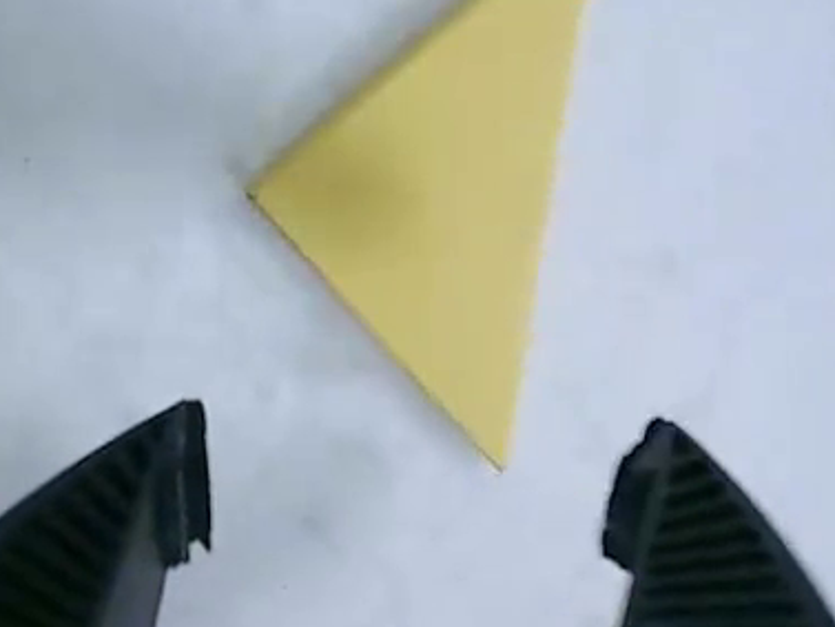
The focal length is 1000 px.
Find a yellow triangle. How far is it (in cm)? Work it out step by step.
Location: (415, 196)
Endpoints: (304, 139), (553, 181)
Span in the image = sqrt((553 - 304)^2 + (181 - 139)^2) = 253 px
Actual span: about 4.2 cm
Depth = focal length * actual span / span in the image = 1000 * 4.2 / 253 = 16.6 cm
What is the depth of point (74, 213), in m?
0.17
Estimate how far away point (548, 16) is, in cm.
15.7
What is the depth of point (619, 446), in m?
0.19
